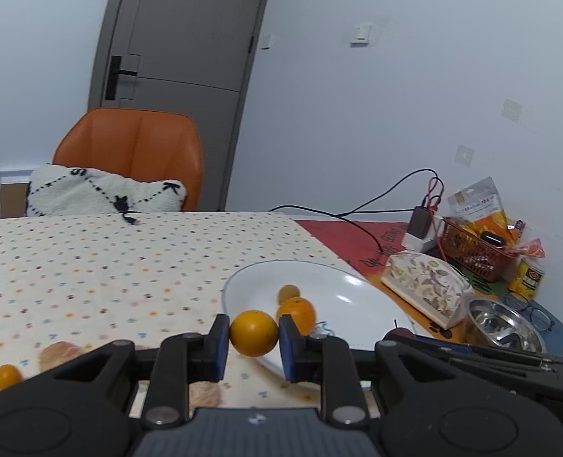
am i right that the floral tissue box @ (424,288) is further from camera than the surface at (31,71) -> no
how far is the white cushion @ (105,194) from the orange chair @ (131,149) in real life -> ~19.5 centimetres
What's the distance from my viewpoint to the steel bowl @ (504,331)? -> 36.9 centimetres from the camera.
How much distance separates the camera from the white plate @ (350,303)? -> Somewhere near 37.1 centimetres.
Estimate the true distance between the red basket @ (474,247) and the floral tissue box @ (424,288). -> Close to 34.4 centimetres.
